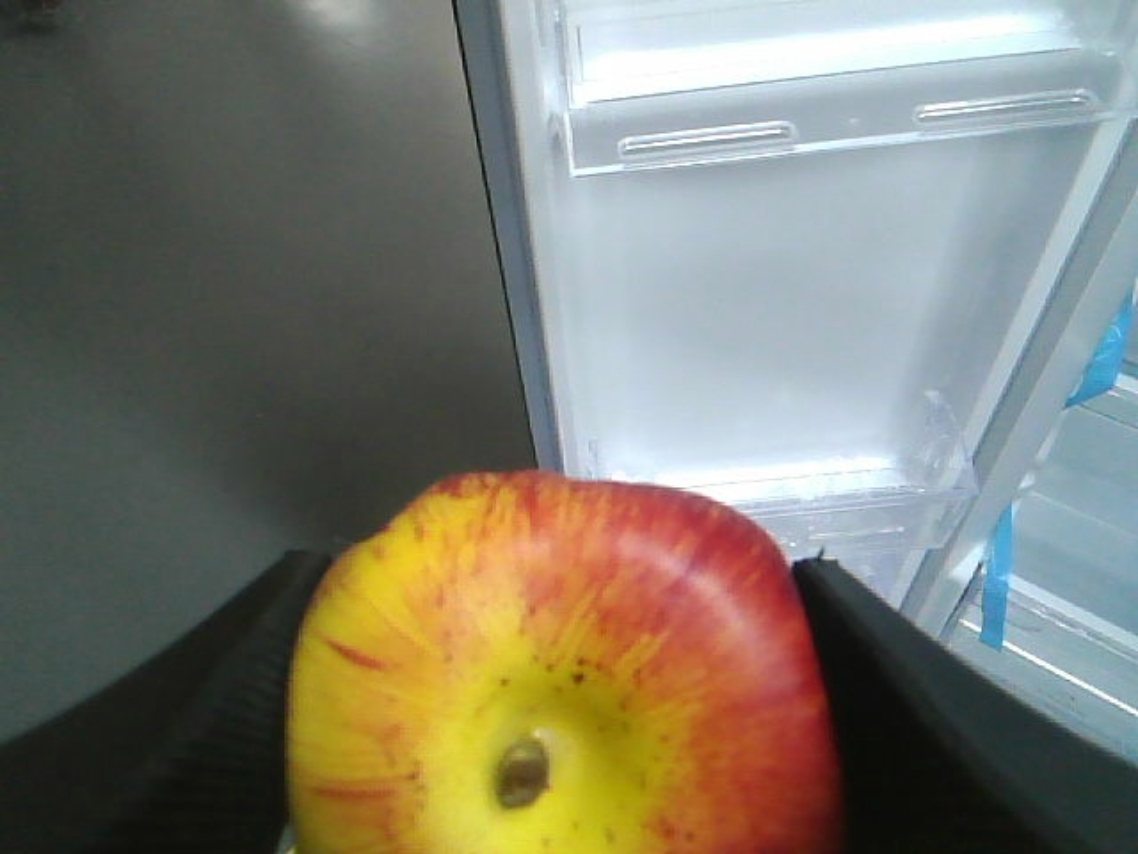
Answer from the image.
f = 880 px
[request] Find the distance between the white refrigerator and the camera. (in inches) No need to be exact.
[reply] roughly 23 inches
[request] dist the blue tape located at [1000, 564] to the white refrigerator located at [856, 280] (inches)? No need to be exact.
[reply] roughly 23 inches
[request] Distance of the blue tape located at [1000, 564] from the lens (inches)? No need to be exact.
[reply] roughly 40 inches
